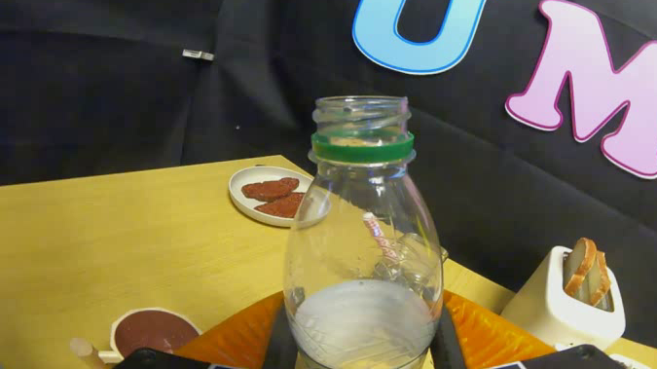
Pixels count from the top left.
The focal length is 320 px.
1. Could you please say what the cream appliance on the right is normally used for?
Toasting bread
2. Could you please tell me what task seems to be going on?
Handling a clear bottle
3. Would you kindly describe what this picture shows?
A clear open bottle with a green neck ring is in front of the orange-and-black gripper, with a light wooden table, a plate of reddish-brown food, a toaster holding bread and large letters on a black backdrop behind it.
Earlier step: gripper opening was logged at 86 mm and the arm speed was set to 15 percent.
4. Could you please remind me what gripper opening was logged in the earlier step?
86 mm
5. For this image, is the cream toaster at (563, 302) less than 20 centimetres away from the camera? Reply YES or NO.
NO.
